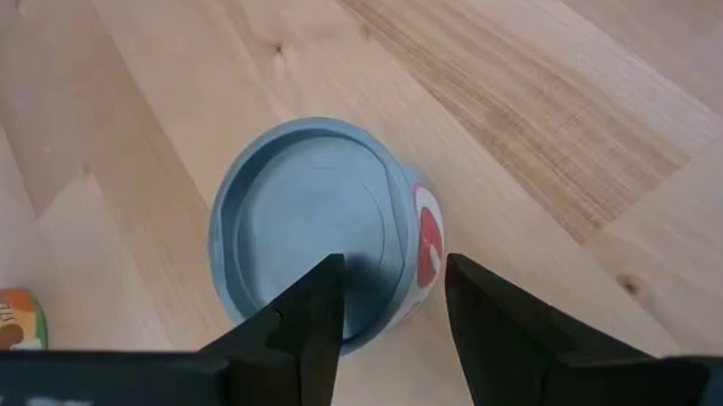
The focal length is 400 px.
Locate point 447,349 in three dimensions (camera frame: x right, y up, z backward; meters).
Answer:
(0.027, -0.046, -0.126)

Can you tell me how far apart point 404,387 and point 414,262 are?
2.08 inches

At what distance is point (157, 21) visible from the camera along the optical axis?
0.201m

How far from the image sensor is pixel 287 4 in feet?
0.562

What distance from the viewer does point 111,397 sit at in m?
0.036

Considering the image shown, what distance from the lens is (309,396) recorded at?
0.214 feet

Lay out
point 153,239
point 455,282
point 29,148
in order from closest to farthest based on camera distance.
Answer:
1. point 455,282
2. point 153,239
3. point 29,148

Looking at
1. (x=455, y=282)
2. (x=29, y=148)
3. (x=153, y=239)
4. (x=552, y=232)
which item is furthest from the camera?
(x=29, y=148)

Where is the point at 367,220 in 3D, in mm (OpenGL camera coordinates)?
(1, -5, -110)

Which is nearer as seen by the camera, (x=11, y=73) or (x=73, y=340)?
(x=73, y=340)

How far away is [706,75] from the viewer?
4.37 inches

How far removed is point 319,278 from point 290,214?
37 mm

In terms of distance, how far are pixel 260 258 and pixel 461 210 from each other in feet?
0.215

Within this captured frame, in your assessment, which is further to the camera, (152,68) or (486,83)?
(152,68)

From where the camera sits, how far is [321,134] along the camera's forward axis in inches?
4.54

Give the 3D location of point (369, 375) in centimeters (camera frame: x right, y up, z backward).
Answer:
(0.3, -5.8, -13.4)

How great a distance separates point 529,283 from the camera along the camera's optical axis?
120 mm

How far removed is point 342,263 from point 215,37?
0.140m

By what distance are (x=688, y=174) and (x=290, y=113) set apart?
0.435ft

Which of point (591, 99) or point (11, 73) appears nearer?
point (591, 99)

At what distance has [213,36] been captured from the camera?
18.5cm

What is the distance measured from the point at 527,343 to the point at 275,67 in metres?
0.146

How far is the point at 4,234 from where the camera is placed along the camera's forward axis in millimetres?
226
